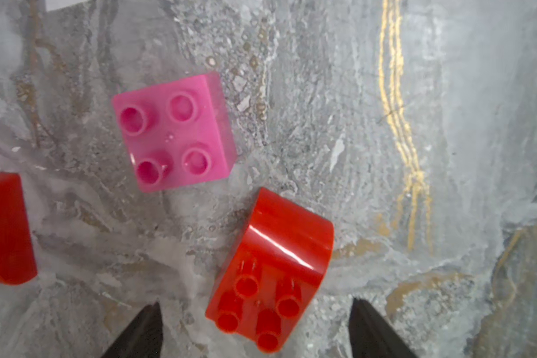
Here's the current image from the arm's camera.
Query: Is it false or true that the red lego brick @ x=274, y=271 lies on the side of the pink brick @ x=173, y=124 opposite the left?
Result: True.
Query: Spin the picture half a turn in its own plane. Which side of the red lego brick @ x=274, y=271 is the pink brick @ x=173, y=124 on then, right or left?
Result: Right.
